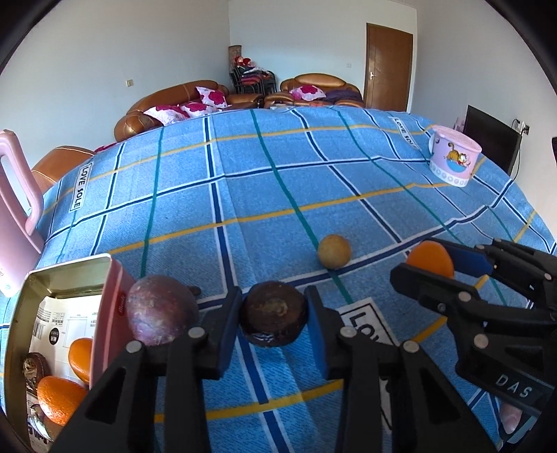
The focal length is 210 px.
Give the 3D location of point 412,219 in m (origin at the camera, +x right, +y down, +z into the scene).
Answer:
(0.152, -0.020, 0.195)

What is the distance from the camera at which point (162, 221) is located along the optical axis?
0.207 m

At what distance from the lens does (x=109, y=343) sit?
0.083 metres

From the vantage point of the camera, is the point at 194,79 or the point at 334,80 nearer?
the point at 194,79

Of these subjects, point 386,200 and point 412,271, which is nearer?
point 412,271

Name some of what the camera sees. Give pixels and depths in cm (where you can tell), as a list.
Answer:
- dark brown wrinkled fruit (275, 318): 10.0 cm
- pink tin (66, 314)
- larger purple-brown fruit (161, 309): 9.7 cm
- small tan fruit (333, 252): 15.1 cm

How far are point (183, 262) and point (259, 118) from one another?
0.852 feet

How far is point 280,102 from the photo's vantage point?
2718 mm

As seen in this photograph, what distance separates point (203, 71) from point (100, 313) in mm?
3851

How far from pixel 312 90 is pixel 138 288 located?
347.7 cm

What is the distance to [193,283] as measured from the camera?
156 mm

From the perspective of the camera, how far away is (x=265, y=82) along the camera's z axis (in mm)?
2992

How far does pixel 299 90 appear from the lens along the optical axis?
2689mm

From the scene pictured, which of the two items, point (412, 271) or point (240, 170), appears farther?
point (240, 170)

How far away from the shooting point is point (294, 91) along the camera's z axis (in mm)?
2725

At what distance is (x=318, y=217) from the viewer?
20.4cm

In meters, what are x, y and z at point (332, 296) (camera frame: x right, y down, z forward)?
(0.043, 0.041, 0.144)

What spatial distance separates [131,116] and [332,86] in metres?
3.015
